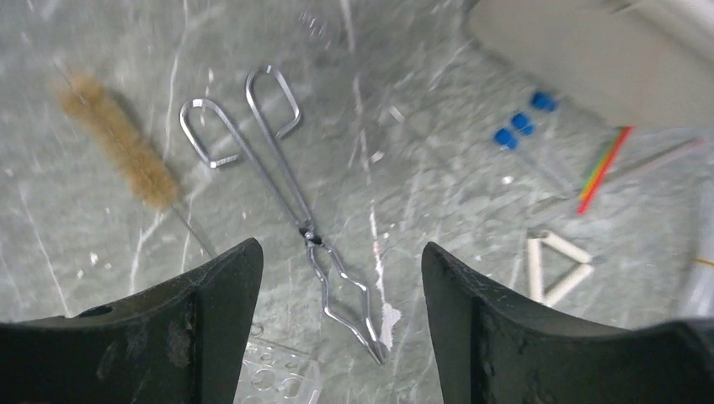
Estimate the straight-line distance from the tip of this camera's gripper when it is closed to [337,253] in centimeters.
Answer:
12.5

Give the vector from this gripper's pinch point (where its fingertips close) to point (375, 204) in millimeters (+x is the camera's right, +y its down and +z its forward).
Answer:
(21, -18, 127)

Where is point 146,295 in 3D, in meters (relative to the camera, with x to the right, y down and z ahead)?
(-0.051, 0.022, 0.088)

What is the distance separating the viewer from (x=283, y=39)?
255 millimetres

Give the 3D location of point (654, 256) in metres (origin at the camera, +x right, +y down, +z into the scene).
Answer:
(0.280, 0.049, 0.337)

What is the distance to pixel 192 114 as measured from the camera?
0.24m

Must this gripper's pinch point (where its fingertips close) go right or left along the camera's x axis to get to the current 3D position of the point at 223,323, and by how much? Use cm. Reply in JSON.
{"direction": "left", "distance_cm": 3.2}

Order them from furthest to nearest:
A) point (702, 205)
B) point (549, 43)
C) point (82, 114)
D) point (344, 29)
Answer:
point (702, 205), point (344, 29), point (549, 43), point (82, 114)

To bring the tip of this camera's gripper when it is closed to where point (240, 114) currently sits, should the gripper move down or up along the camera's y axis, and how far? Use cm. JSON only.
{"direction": "up", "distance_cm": 8.0}

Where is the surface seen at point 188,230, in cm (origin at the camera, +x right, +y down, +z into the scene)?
(-11.6, 1.8, 25.0)

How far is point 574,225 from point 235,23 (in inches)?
12.45

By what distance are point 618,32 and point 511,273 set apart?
0.620 ft

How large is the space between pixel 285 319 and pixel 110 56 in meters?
0.21

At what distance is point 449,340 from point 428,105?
0.21 metres

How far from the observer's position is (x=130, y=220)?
242 millimetres

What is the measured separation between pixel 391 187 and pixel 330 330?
0.12 metres

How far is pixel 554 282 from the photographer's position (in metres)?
0.31

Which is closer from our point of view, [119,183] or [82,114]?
[82,114]

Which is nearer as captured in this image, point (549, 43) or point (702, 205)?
point (549, 43)

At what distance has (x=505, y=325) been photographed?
0.221 feet

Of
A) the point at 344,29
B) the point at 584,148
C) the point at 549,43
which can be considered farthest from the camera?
the point at 584,148

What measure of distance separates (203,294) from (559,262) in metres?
0.31

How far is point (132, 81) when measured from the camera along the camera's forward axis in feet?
0.78

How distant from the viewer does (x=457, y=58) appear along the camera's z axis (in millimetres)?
283

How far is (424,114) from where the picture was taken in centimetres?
28.0

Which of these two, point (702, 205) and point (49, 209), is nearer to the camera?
point (49, 209)

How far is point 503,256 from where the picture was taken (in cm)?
30.3
